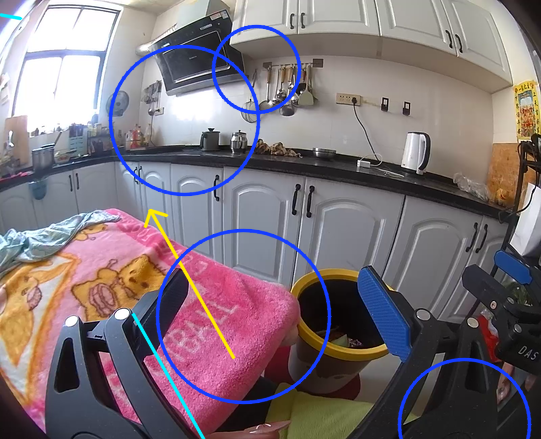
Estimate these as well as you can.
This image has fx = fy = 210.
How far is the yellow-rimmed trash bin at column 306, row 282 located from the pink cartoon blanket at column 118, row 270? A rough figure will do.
Roughly 419 millimeters in a straight line.
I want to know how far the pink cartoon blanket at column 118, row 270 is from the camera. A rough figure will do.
Roughly 338 millimeters.
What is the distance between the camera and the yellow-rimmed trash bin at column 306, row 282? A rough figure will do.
Approximately 459 millimeters.
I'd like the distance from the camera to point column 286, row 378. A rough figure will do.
I'd say 434 millimeters.
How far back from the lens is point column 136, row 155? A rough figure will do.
1203 millimeters from the camera.
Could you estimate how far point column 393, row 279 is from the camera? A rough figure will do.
It's about 739 millimeters away.
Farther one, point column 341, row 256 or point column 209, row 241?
That's point column 209, row 241.
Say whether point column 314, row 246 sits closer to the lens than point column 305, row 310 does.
no
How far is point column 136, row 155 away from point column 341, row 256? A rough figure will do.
Somewhere around 1419 millimeters.
